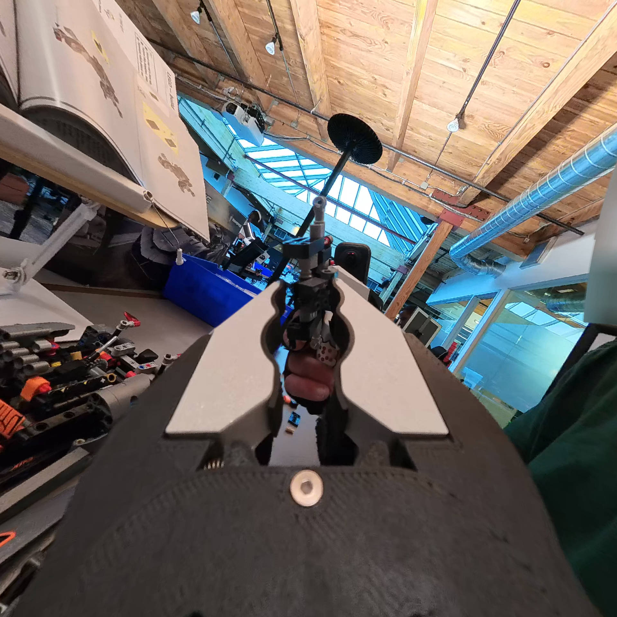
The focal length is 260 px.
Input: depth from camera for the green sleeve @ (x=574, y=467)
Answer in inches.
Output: 9.6 inches
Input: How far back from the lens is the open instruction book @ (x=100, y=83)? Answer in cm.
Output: 24.1 centimetres
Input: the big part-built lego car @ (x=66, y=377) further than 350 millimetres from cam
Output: No
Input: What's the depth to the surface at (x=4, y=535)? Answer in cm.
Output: 12.0 centimetres
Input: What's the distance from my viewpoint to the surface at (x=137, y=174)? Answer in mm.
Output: 278 millimetres
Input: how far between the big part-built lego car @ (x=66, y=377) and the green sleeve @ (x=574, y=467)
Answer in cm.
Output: 44.6 centimetres
